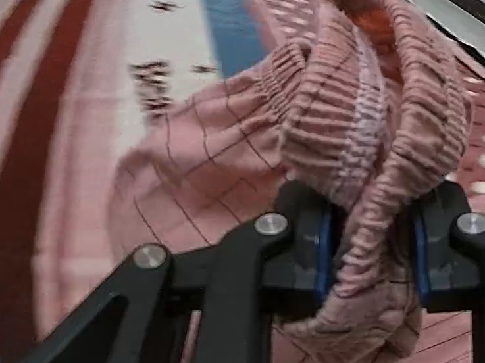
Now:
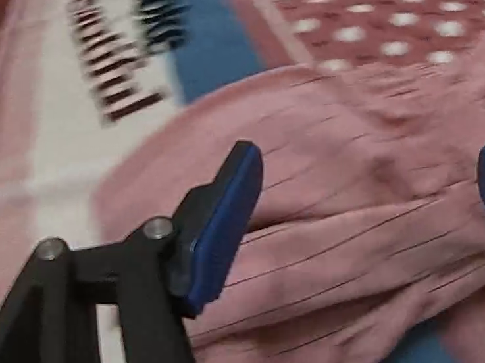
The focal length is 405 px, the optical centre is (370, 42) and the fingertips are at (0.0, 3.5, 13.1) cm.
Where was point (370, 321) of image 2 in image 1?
out of view
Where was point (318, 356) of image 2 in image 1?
out of view
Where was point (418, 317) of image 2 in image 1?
out of view
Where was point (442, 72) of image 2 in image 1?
[483, 201]
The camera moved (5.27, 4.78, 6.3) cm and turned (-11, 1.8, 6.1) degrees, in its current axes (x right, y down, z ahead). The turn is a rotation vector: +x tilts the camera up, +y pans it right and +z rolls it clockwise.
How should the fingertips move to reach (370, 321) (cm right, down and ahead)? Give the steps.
Match in image 1: out of view, so can't triangulate
Depth by eye: about 15.5 cm
Right of the camera: about 0.0 cm
Down from the camera: about 13.0 cm
Offset = (right, down, depth) - fingertips = (0.0, 13.0, 15.5) - (0.0, 3.5, 13.1) = (0.0, 9.5, 2.4) cm
Between the fingers? no
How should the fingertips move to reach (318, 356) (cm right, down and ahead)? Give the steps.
Match in image 1: out of view, so can't triangulate
Depth by eye: about 14.0 cm
Right of the camera: about -2.3 cm
Down from the camera: about 14.1 cm
Offset = (right, down, depth) - fingertips = (-2.3, 14.1, 14.0) - (0.0, 3.5, 13.1) = (-2.3, 10.6, 0.9) cm
Between the fingers? no
